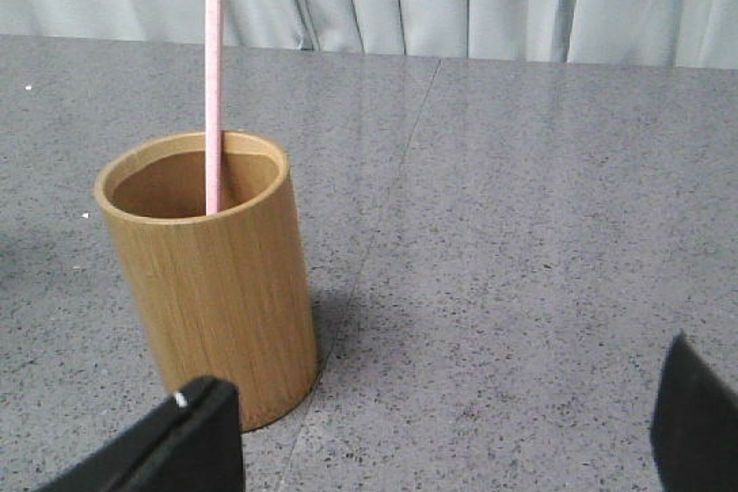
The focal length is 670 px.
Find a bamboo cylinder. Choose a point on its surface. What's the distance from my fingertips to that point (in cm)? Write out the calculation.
Where the fingertips would meet: at (446, 419), depth ≈ 11.7 cm
Bamboo cylinder: at (219, 279), depth ≈ 28.4 cm
Forward = object depth − fingertip depth = 28.4 − 11.7 = 16.7 cm
Right of the fingertips ≈ -9.2 cm
Down from the fingertips ≈ -1.4 cm
Distance = √(forward² + right² + down²) = √(16.7² + (-9.2)² + (-1.4)²) = 19.1 cm
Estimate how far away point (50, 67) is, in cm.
73.3
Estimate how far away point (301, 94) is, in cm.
67.1
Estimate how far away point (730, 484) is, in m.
0.088
